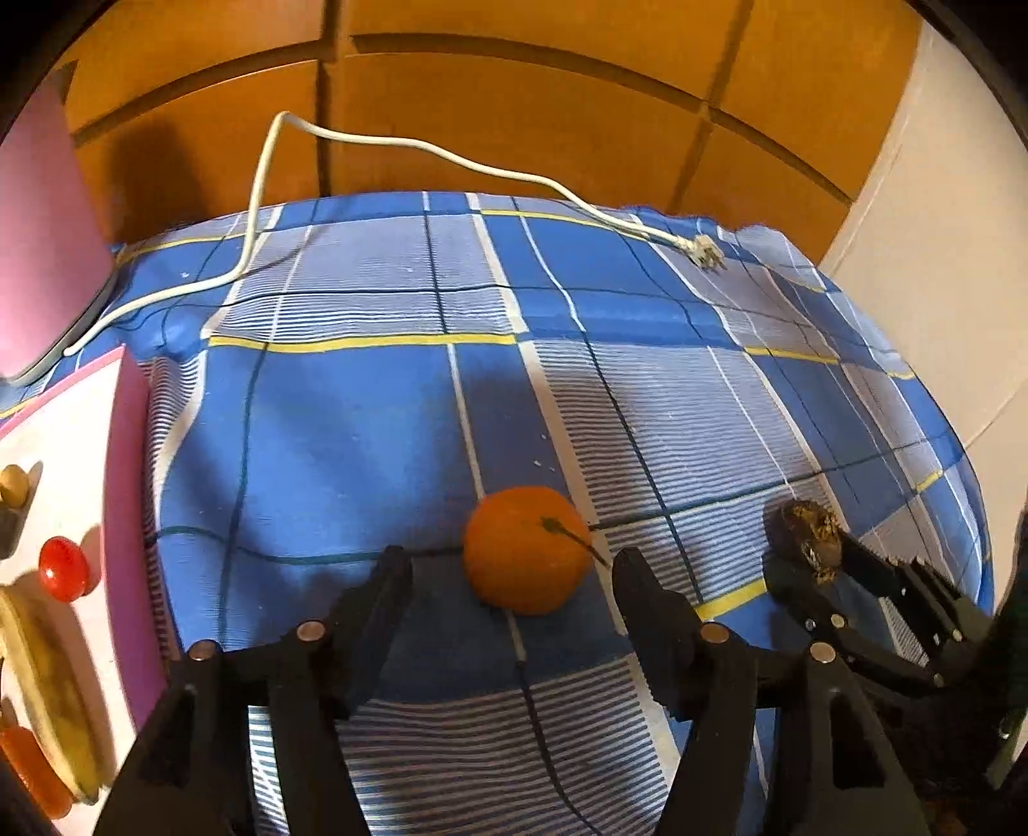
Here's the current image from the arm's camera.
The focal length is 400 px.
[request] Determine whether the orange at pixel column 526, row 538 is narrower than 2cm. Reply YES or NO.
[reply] NO
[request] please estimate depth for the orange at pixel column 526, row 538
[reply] ~11.2cm
